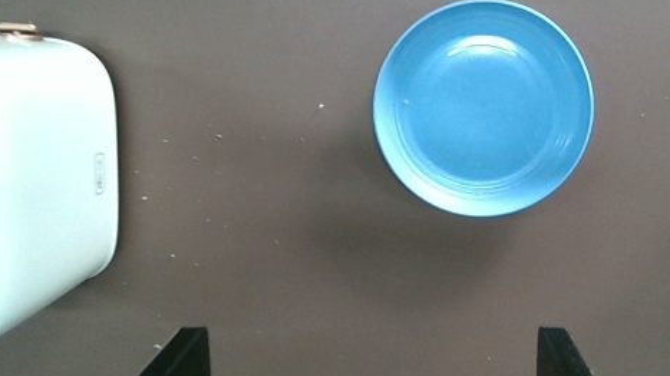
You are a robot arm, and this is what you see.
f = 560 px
gripper advance to level with the blue plate seen at (484,96): 0.361 m.
gripper advance to level with the white toaster seen at (30,104): 0.251 m.
gripper line-up move for the blue plate seen at (484,96): 0.078 m right and 0.060 m up.
the white toaster seen at (30,104) lateral offset from jaws: 0.273 m left.
up/down move to align with the white toaster seen at (30,104) (tool frame): 0.058 m up.
